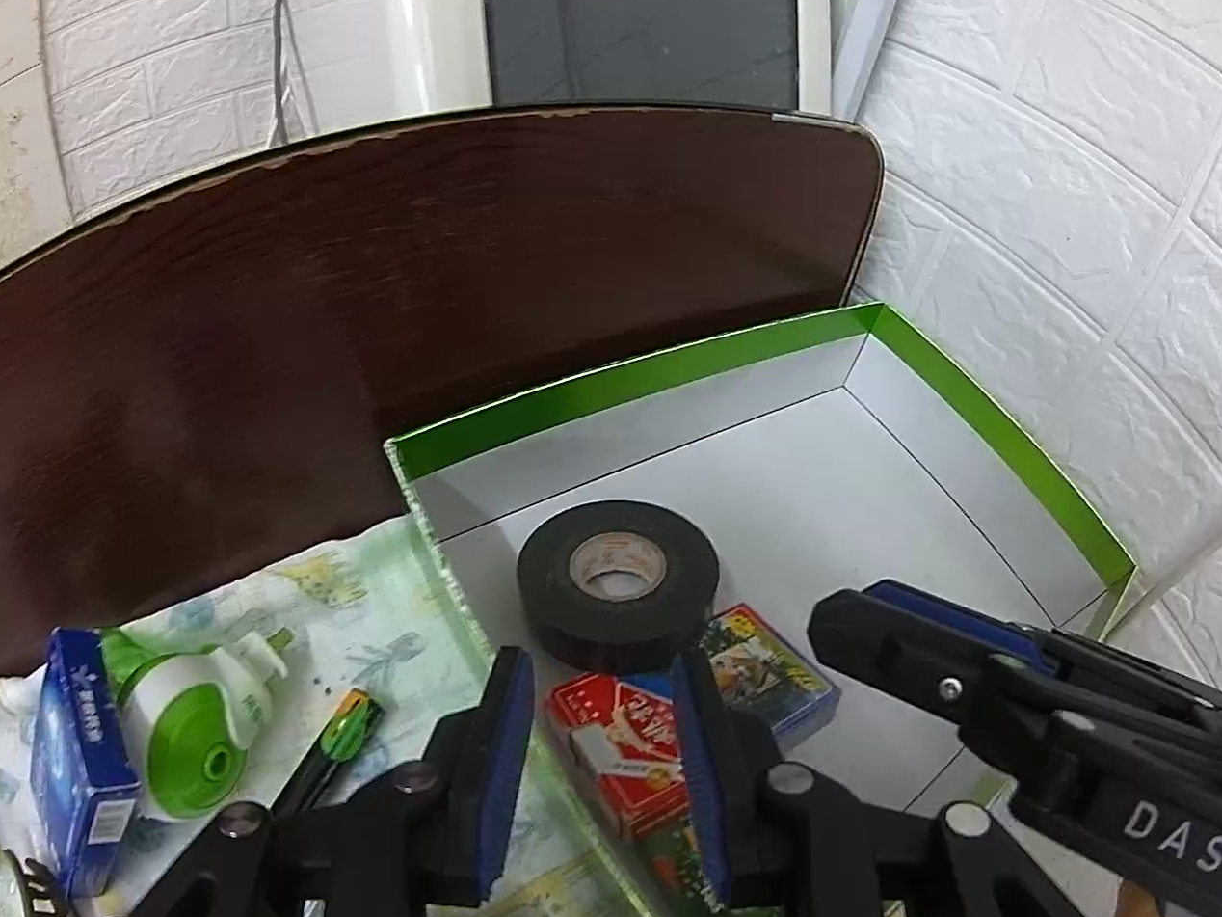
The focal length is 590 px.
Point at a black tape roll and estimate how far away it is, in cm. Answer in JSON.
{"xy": [637, 633], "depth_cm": 19.1}
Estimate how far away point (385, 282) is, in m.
0.154
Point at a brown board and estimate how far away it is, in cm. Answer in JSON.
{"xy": [166, 401], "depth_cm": 13.5}
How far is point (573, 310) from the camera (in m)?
0.202
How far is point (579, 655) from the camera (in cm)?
19.4
